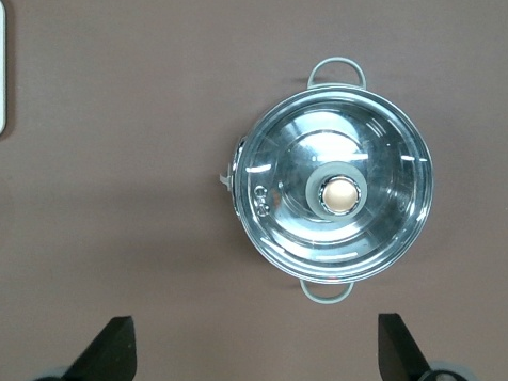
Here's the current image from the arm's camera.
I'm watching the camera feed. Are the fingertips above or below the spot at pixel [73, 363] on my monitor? Above
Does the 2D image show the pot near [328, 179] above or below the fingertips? Above
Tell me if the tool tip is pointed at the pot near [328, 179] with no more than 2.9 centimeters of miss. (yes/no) No
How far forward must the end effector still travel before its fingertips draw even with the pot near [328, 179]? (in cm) Around 29.4 centimeters
